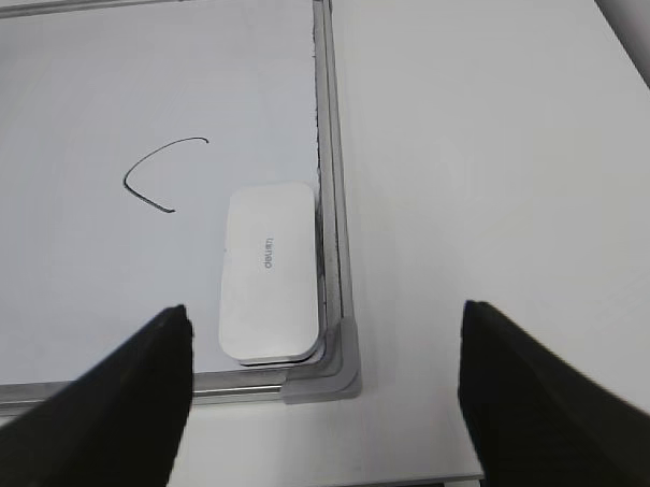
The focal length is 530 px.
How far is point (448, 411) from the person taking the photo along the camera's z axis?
315 millimetres

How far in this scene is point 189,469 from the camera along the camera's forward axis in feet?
1.01

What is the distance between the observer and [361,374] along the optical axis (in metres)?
0.33

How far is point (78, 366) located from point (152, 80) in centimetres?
28.1

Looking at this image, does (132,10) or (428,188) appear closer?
(428,188)

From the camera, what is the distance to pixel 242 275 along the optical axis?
1.101 ft

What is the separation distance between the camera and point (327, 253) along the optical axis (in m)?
0.37

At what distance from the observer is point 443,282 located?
36.1 cm

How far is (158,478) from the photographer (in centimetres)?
10.0

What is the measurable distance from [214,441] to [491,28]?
1.446 ft

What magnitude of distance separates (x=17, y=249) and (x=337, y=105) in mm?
280

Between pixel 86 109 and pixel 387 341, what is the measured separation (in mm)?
348

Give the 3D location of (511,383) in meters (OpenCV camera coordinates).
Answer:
(0.032, 0.024, 0.092)

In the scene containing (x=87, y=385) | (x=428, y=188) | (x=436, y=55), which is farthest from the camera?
(x=436, y=55)

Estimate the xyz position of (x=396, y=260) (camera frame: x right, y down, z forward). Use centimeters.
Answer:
(5.1, 1.2, 37.3)

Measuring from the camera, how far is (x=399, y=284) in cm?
36.3

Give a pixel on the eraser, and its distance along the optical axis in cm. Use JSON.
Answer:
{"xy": [270, 273], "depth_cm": 33.4}

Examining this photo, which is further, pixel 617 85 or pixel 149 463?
pixel 617 85
